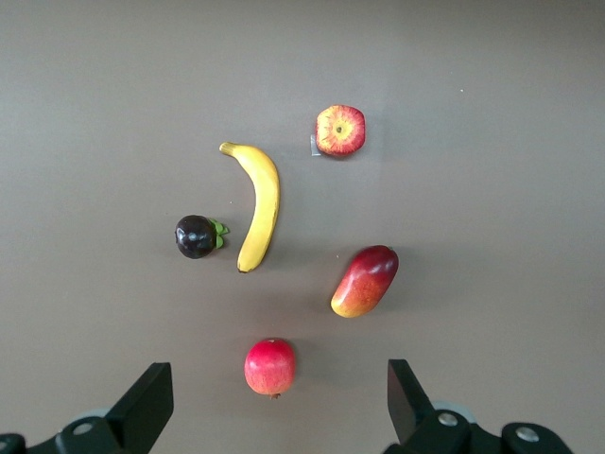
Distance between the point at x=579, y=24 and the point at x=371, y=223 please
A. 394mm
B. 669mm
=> A
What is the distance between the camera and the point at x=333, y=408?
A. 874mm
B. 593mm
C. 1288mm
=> B
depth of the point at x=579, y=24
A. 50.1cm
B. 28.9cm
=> A
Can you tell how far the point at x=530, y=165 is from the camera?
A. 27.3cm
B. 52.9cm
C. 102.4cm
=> B
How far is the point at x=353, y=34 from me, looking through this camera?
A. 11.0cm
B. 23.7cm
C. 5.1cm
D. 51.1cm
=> D
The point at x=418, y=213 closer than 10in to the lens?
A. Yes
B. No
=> B
